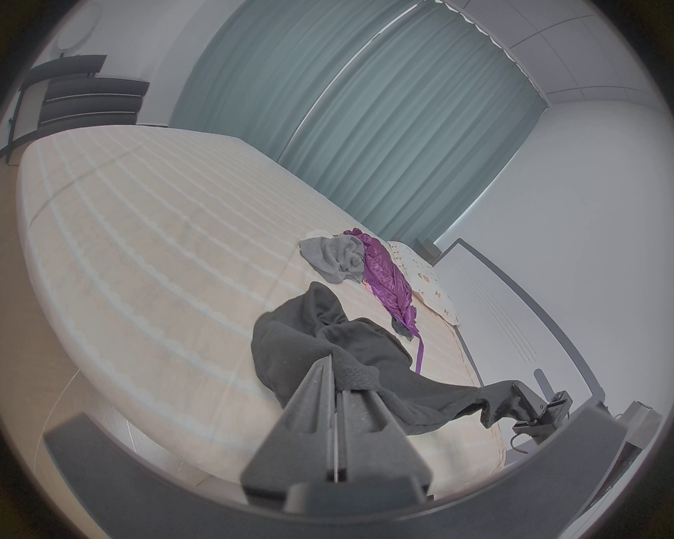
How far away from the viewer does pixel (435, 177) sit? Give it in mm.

1422 mm.

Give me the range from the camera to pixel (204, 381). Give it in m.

0.174 m.

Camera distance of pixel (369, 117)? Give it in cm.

125.1 cm.

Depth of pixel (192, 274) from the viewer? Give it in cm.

26.3 cm.

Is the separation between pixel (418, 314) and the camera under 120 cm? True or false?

True.

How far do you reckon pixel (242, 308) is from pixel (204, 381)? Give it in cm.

13.6 cm.

